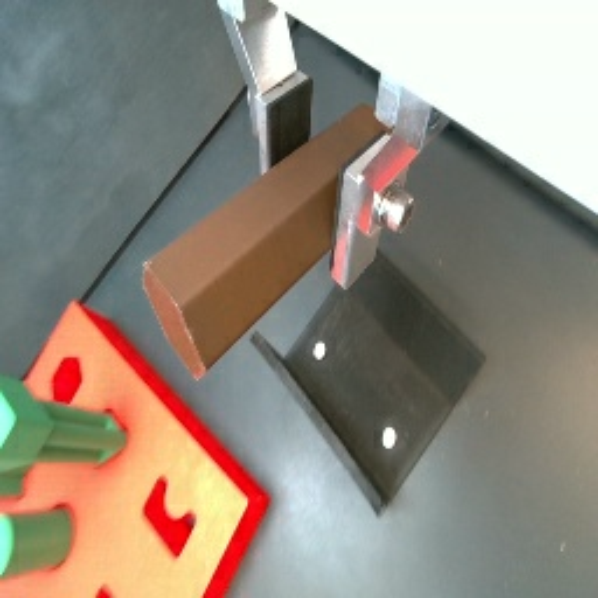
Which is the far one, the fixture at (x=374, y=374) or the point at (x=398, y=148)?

The fixture at (x=374, y=374).

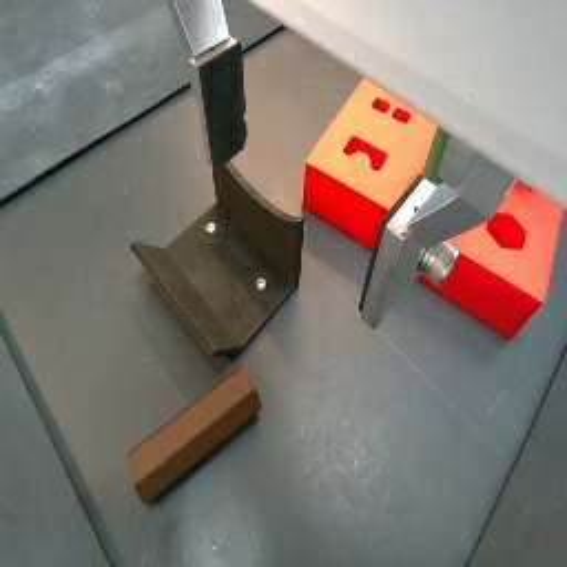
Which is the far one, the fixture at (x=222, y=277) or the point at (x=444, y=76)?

The fixture at (x=222, y=277).

